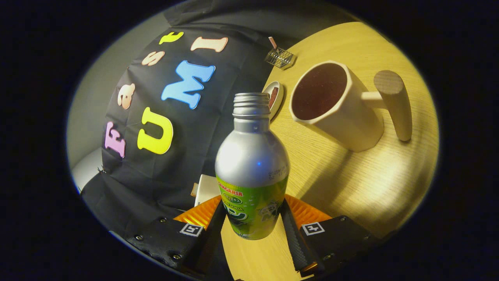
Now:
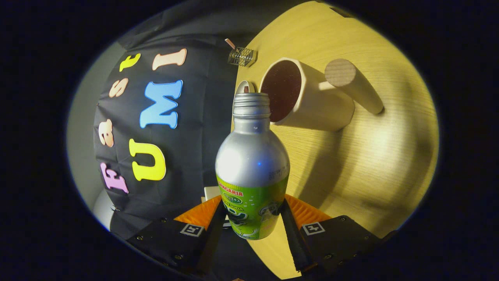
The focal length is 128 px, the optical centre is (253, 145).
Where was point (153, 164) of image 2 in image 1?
[159, 137]
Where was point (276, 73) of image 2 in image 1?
[316, 75]
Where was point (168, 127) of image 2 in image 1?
[187, 106]
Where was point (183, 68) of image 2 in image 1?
[220, 55]
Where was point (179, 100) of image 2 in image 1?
[207, 84]
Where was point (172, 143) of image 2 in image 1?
[186, 122]
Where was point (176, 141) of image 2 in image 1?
[190, 121]
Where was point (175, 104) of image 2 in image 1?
[201, 87]
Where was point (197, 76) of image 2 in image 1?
[232, 65]
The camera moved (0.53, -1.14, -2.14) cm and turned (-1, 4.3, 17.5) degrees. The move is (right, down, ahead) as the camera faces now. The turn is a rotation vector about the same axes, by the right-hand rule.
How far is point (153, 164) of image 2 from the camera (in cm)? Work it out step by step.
In image 1: (159, 137)
Lens distortion: too large to triangulate
Depth ≈ 62.7 cm
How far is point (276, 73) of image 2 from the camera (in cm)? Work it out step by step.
In image 1: (316, 75)
Lens distortion: too large to triangulate
Depth ≈ 14.9 cm
